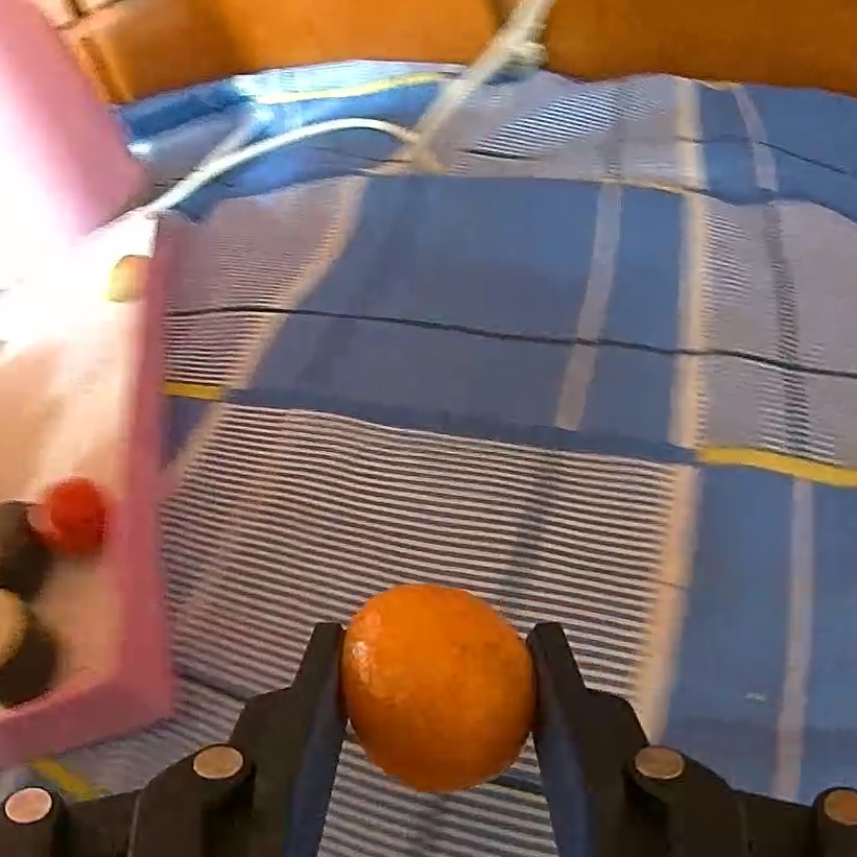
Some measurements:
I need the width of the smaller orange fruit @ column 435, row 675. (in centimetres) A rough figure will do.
3 cm
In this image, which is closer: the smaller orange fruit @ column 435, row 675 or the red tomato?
The smaller orange fruit
